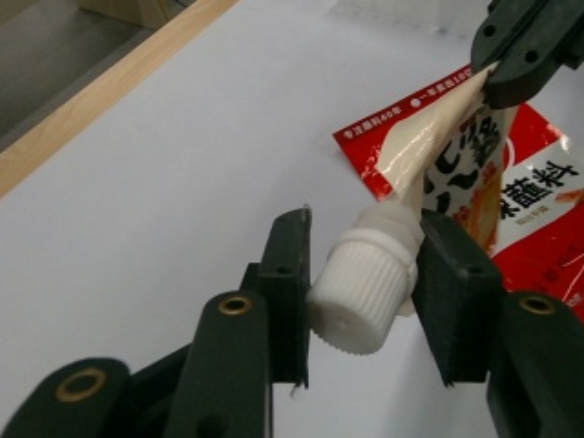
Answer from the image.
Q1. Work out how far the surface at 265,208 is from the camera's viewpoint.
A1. Approximately 31.6 centimetres

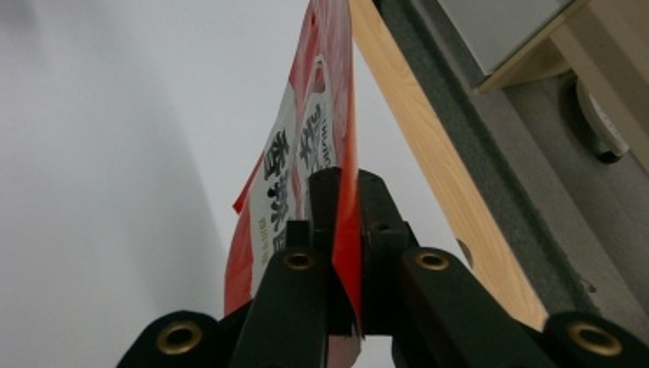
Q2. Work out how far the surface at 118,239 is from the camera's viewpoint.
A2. Approximately 31.2 centimetres

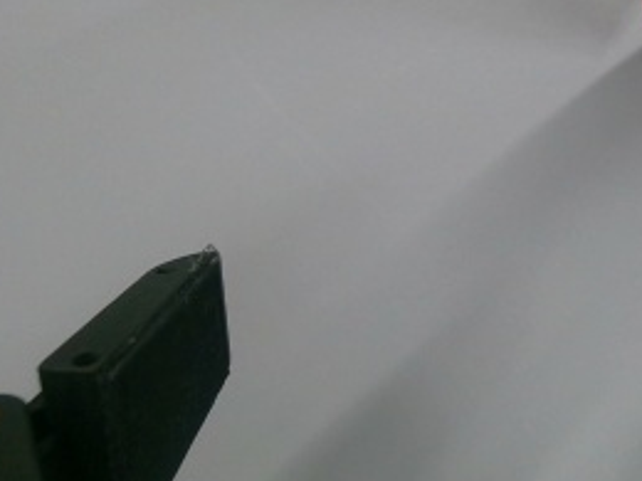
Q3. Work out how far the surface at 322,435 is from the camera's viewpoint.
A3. Approximately 14.7 centimetres

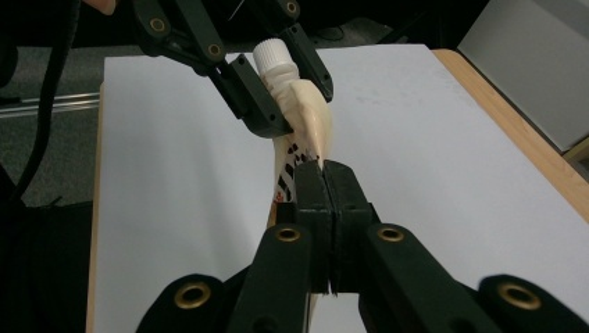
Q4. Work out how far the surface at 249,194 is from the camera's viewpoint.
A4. Approximately 30.4 centimetres

